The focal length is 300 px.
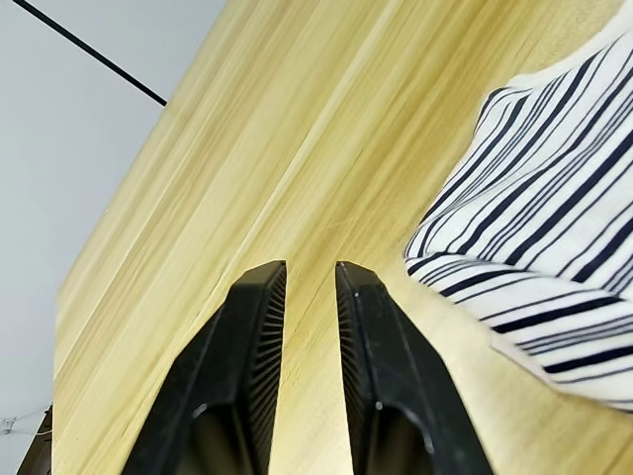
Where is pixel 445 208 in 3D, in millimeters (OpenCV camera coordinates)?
(74, -26, 177)

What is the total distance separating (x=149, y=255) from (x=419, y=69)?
1.346 ft

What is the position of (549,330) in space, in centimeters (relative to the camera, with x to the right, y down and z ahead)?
(9.5, 3.2, 12.4)

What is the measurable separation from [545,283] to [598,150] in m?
0.066

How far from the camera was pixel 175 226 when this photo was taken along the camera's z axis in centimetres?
42.1

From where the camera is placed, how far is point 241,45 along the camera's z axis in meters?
0.515

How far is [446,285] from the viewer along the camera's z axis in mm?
158

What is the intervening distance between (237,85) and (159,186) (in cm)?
21.9

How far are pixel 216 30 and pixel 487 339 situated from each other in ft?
2.687

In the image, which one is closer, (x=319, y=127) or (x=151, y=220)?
(x=319, y=127)

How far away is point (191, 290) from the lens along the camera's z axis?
32.9 cm

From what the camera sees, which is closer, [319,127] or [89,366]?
[319,127]

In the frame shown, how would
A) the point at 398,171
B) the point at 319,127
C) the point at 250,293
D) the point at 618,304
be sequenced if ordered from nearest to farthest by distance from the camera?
1. the point at 250,293
2. the point at 618,304
3. the point at 398,171
4. the point at 319,127

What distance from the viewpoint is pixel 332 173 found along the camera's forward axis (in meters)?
0.251

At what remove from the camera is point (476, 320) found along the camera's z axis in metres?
0.143

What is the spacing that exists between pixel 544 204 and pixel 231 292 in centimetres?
14.9

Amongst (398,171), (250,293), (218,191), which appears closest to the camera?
(250,293)

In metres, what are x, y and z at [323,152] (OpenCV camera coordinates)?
(0.004, -0.090, 0.269)

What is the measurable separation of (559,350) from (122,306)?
494 mm

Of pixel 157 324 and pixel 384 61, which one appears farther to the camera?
pixel 157 324

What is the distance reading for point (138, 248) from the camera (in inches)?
18.78

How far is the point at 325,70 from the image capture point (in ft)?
1.029

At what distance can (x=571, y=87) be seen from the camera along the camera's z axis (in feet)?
0.499
